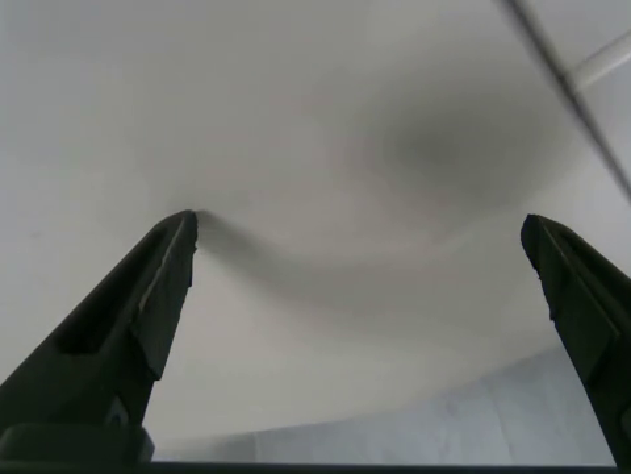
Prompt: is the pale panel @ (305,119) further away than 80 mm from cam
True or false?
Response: true

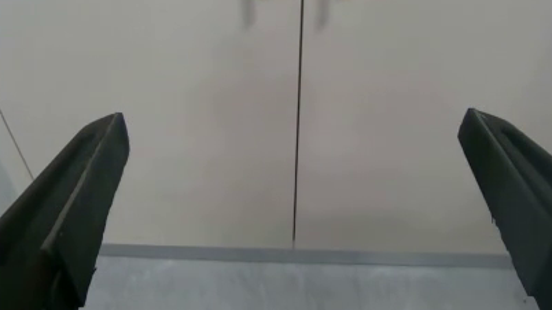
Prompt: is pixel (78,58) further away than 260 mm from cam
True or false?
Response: true

